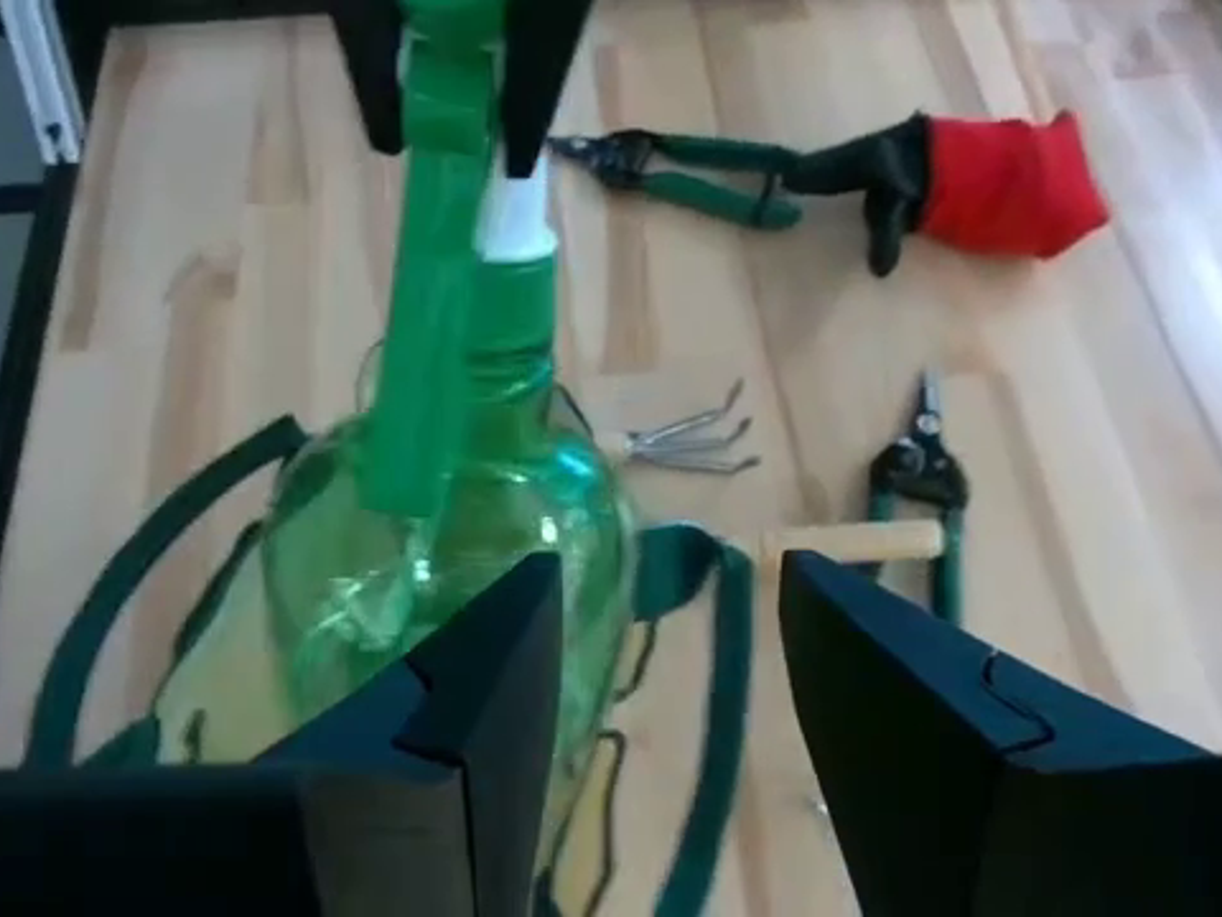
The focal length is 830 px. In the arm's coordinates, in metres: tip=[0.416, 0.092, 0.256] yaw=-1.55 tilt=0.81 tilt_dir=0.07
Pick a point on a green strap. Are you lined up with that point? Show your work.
Green strap: pixel (726, 676)
Where the gripper would land if lowered vertically: (668, 772)
Error right in the picture ≈ 0.016 m
Error up in the picture ≈ 0.016 m
Picture right, in the arm's axes = (cos(yaw), sin(yaw)) = (cos(-1.55), sin(-1.55)) = (0.021, -1.000)
Picture up, in the arm's axes = (-sin(yaw), cos(yaw)) = (1.000, 0.021)
Move = error right × picture right + error up × picture up = 0.016 × (0.021, -1.000) + 0.016 × (1.000, 0.021) = (0.016, -0.016) m
Goal = tip + move = (0.416, 0.092) + (0.016, -0.016) = (0.432, 0.076) m
Distance to move = √(0.016² + (-0.016)²) = 0.023 m
Lined up (within 0.02 m)? 0.023 ≥ 0.02, so no
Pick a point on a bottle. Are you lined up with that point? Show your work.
Bottle: pixel (467, 538)
Where the gripper would land if lowered vertically: (668, 772)
Error right in the picture ≈ -0.038 m
Error up in the picture ≈ 0.021 m
Picture right, in the arm's axes = (cos(yaw), sin(yaw)) = (cos(-1.55), sin(-1.55)) = (0.021, -1.000)
Picture up, in the arm's axes = (-sin(yaw), cos(yaw)) = (1.000, 0.021)
Move = error right × picture right + error up × picture up = -0.038 × (0.021, -1.000) + 0.021 × (1.000, 0.021) = (0.020, 0.038) m
Goal = tip + move = (0.416, 0.092) + (0.020, 0.038) = (0.436, 0.130) m
Distance to move = √(0.020² + 0.038²) = 0.043 m
Lined up (within 0.02 m)? 0.043 ≥ 0.02, so no
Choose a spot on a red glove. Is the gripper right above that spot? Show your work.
Red glove: pixel (996, 179)
Where the gripper would land if lowered vertically: (668, 772)
Error right in the picture ≈ 0.176 m
Error up in the picture ≈ 0.280 m
Picture right, in the arm's axes = (cos(yaw), sin(yaw)) = (cos(-1.55), sin(-1.55)) = (0.021, -1.000)
Picture up, in the arm's axes = (-sin(yaw), cos(yaw)) = (1.000, 0.021)
Move = error right × picture right + error up × picture up = 0.176 × (0.021, -1.000) + 0.280 × (1.000, 0.021) = (0.284, -0.170) m
Goal = tip + move = (0.416, 0.092) + (0.284, -0.170) = (0.700, -0.078) m
Distance to move = √(0.284² + (-0.170)²) = 0.331 m
Lined up (within 0.02 m)? 0.331 ≥ 0.02, so no
